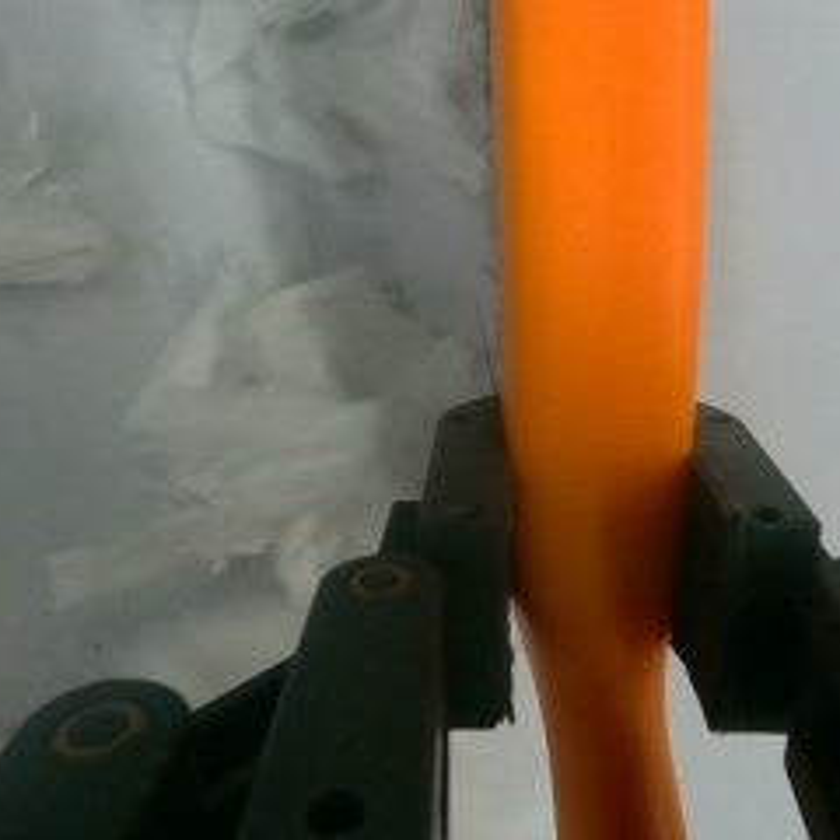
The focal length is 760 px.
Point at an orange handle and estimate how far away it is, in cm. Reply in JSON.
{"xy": [603, 61], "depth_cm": 7.8}
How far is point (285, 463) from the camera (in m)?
0.15
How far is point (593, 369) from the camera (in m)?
0.09
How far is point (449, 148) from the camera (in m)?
0.15
